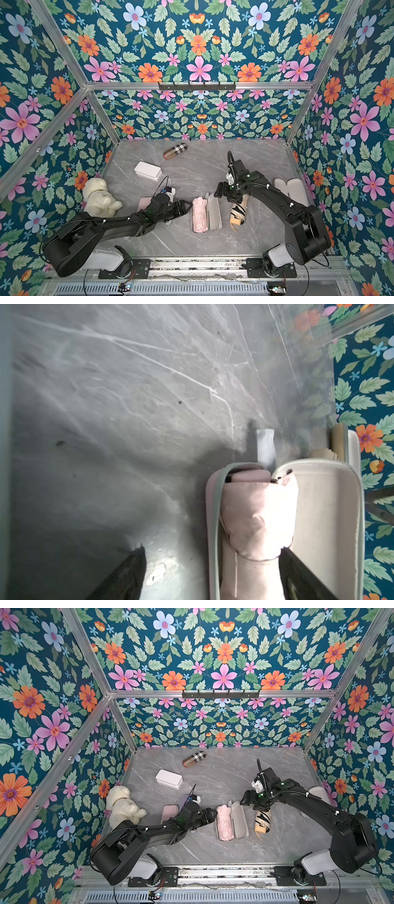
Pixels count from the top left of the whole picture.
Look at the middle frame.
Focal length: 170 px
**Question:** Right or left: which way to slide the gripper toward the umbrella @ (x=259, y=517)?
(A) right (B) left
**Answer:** A

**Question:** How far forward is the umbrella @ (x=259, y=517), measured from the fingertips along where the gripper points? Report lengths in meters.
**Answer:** 0.023 m.

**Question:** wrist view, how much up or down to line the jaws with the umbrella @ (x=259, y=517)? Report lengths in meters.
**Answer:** 0.005 m up.

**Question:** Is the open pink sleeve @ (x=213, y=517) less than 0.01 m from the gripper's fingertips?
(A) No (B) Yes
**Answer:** A

